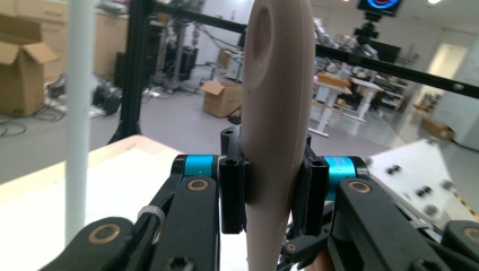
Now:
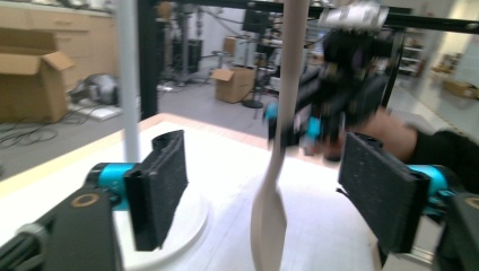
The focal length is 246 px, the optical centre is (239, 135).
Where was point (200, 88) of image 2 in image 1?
[189, 97]
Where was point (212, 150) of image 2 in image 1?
hidden
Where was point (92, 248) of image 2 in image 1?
on the gripper
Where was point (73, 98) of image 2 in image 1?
[52, 93]
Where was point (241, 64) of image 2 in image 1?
[233, 78]
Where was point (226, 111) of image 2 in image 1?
[211, 124]
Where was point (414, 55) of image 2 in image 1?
[398, 91]
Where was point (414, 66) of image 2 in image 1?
[397, 101]
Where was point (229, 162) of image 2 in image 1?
hidden
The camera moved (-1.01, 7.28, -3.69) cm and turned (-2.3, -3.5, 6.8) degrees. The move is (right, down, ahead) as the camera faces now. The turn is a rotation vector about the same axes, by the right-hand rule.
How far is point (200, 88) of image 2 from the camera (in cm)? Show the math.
In image 1: (189, 97)
Lens distortion: small
Corrected for the turn = (189, 97) rotated by (2.3, 3.5, -6.8) degrees = (199, 93)
Disparity in y = 93 − 88 = 5 px, too small to triangulate
Estimated depth ≈ 348.0 cm
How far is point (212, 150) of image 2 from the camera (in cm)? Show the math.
In image 1: hidden, so can't triangulate
Estimated depth ≈ 55.1 cm
